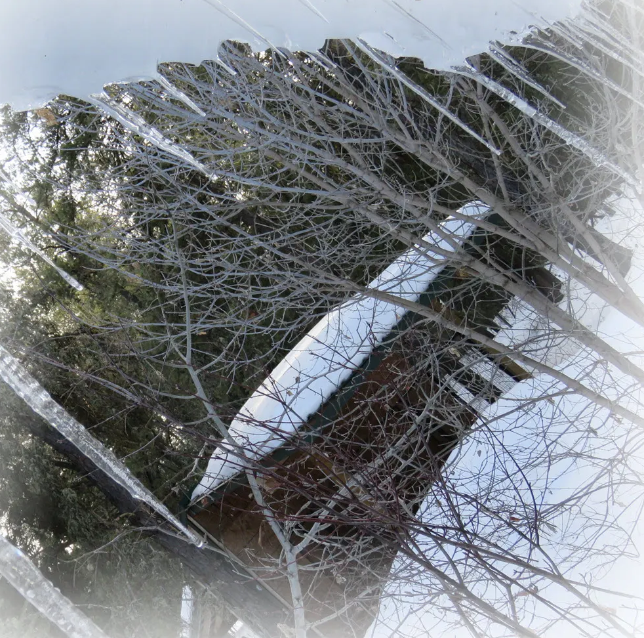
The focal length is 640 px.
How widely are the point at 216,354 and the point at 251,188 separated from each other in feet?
8.17

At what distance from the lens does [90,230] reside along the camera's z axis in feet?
28.2

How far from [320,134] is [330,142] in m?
0.95

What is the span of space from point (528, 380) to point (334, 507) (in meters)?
3.45

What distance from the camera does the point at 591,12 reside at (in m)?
2.80

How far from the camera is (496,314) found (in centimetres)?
702

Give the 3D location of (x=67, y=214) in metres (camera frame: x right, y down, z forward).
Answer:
(-3.64, -1.49, 9.00)

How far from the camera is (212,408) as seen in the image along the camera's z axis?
5.09 meters

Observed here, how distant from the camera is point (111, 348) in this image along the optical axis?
8.91m

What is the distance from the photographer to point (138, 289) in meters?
9.02

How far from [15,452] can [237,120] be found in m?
5.88

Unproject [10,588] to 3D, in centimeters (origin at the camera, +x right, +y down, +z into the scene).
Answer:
(-388, 336, 798)

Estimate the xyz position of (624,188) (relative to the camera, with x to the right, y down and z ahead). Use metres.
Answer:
(2.70, -1.17, 5.82)

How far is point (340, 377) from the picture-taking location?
582cm

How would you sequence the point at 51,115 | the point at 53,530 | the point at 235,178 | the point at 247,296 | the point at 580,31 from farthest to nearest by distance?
the point at 53,530 → the point at 51,115 → the point at 247,296 → the point at 235,178 → the point at 580,31

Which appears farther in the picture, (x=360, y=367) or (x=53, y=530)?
(x=53, y=530)

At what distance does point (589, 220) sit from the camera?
20.8 feet

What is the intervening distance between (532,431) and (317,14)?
5156mm

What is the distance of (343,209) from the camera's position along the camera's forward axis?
18.8 ft

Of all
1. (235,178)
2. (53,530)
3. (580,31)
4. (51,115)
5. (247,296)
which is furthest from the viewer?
(53,530)

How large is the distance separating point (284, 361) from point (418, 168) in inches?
131

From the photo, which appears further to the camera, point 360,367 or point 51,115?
point 51,115

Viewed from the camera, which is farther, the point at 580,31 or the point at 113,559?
the point at 113,559
